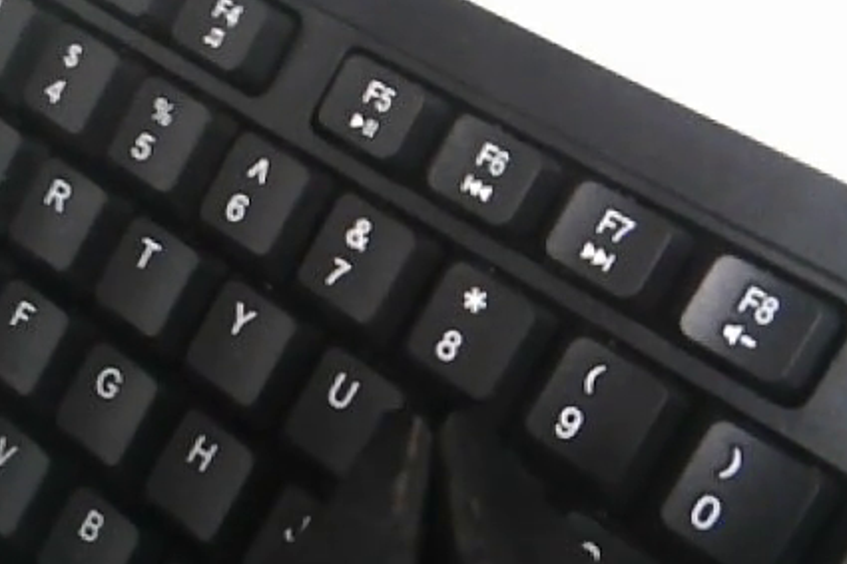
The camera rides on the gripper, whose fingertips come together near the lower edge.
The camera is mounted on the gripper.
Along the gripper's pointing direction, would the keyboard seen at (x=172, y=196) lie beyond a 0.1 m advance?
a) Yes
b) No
b) No
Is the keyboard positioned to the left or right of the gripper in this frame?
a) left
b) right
a) left
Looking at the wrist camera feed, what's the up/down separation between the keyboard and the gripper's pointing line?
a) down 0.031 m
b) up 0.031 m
b) up 0.031 m
